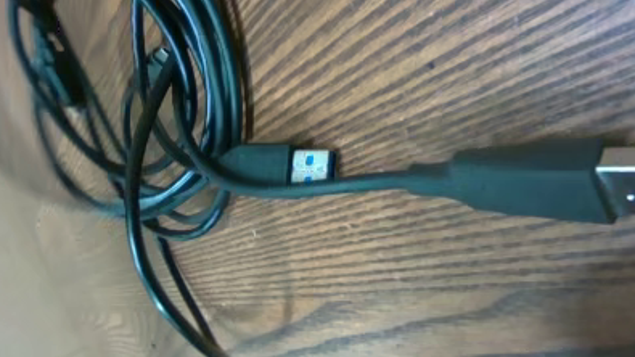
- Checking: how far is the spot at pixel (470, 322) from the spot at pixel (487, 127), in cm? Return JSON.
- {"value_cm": 4.9}
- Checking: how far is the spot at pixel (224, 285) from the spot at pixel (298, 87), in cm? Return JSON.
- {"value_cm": 12.4}
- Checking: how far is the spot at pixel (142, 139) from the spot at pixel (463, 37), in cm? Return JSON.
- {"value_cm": 12.5}
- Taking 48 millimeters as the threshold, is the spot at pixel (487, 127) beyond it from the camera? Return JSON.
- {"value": true}
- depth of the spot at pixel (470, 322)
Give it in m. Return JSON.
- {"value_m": 0.130}
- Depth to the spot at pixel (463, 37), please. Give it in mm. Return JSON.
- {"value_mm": 109}
